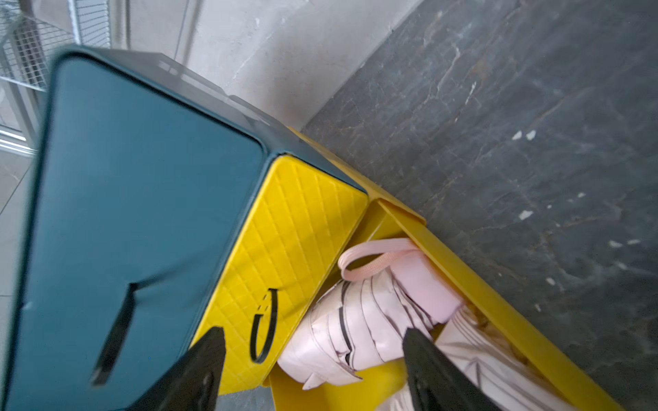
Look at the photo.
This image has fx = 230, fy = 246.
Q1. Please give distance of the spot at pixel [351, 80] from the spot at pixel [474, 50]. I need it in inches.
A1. 6.9 in

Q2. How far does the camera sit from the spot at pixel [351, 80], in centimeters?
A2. 34.8 cm

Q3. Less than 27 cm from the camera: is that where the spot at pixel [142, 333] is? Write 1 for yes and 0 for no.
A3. 1

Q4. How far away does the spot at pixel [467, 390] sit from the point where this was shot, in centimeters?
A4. 6.1 cm

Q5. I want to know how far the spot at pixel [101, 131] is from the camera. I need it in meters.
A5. 0.080 m

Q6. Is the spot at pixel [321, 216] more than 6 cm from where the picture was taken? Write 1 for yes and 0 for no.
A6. 1

